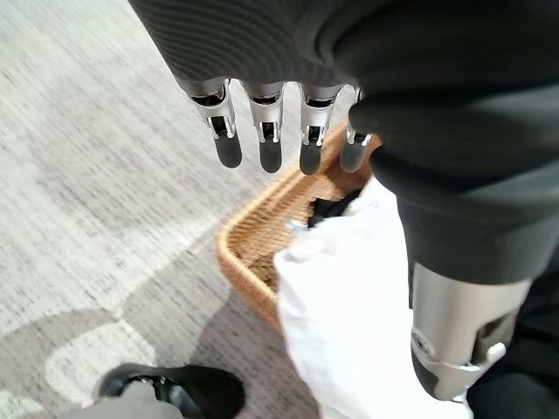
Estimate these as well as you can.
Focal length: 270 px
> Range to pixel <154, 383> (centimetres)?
36.3 cm.
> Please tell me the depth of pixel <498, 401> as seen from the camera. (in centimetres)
25.1 cm.
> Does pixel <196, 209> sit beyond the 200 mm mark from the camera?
Yep.
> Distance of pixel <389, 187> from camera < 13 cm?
Yep.
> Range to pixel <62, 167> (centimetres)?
47.4 cm.
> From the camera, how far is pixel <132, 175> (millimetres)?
493 mm.
